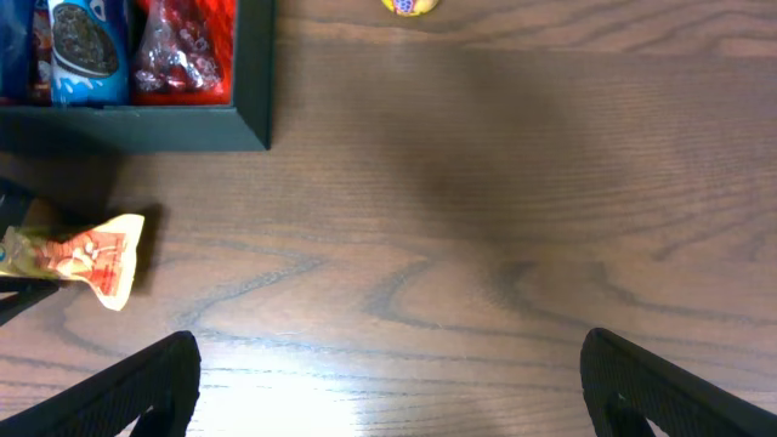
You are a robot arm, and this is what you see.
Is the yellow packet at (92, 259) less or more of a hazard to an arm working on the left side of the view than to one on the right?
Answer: More.
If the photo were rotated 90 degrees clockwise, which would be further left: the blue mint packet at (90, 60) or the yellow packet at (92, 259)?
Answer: The yellow packet.
